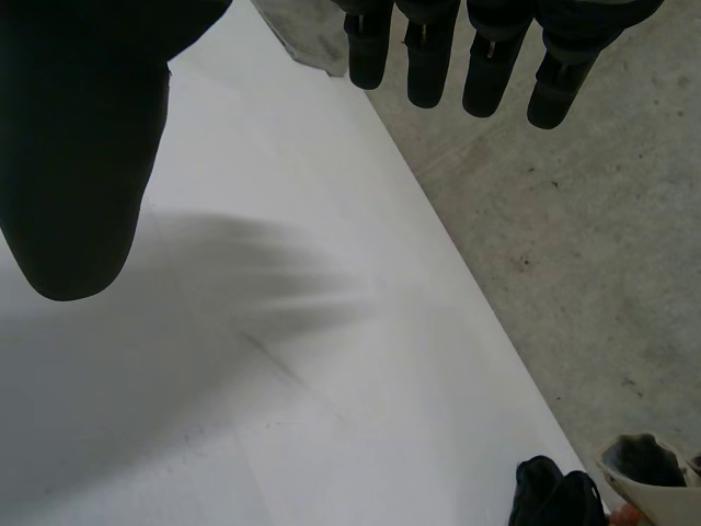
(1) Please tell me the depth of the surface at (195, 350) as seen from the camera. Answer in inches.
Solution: The surface at (195, 350) sits about 6.9 in away.
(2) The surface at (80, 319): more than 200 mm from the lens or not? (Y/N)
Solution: N.
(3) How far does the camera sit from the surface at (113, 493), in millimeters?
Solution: 124 mm.
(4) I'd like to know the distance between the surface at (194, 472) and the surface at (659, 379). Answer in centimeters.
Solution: Around 60.6 cm, point to point.
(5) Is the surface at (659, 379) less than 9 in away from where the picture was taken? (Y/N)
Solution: N.
